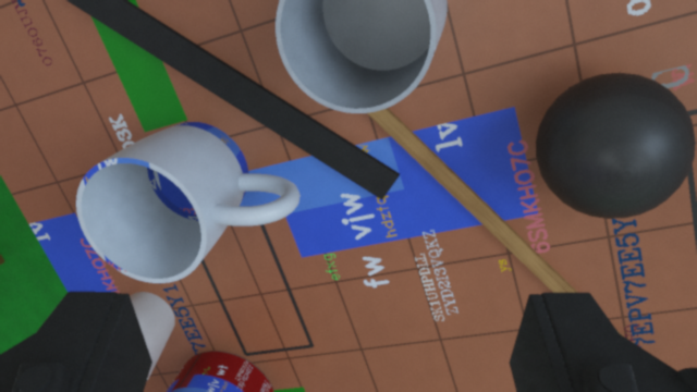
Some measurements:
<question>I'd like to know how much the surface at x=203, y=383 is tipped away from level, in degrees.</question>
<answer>90°</answer>
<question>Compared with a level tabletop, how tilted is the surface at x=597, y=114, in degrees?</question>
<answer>50°</answer>
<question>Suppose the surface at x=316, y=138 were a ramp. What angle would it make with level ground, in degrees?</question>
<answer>0°</answer>
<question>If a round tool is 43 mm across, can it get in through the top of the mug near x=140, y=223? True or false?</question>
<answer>true</answer>
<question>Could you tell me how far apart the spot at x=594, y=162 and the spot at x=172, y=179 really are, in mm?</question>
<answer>191 mm</answer>
